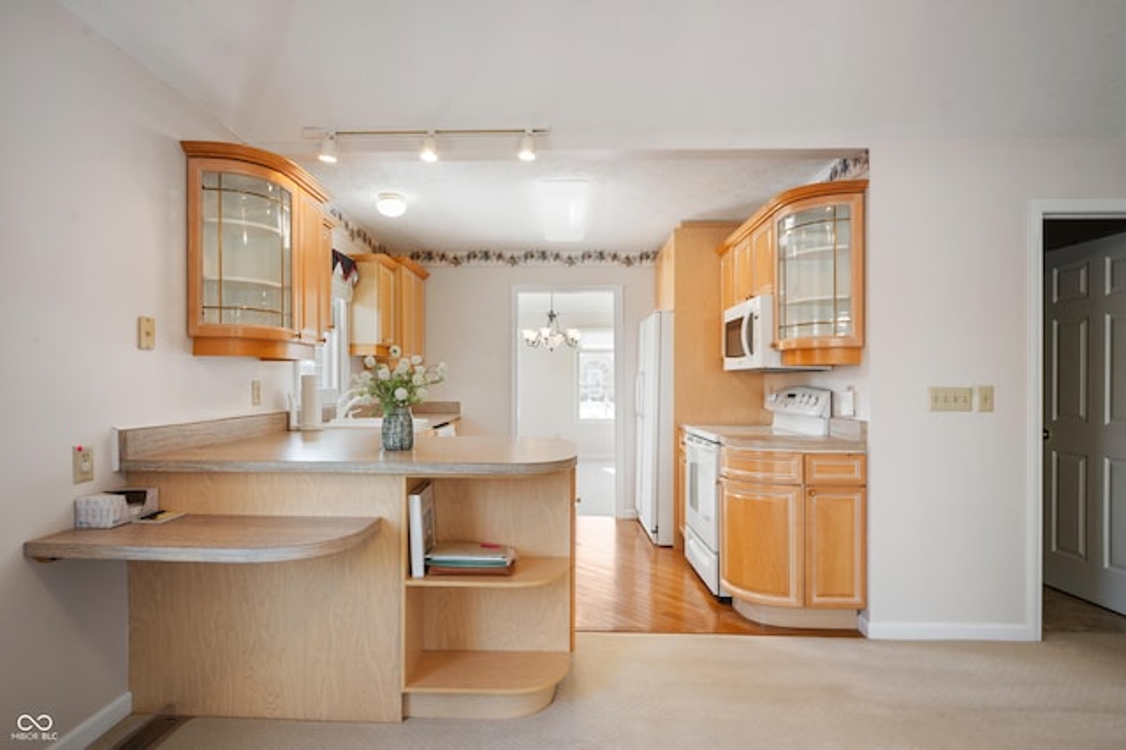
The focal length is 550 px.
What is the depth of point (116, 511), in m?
1.758
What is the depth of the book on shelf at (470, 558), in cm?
192.8
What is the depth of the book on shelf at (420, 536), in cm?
191.3
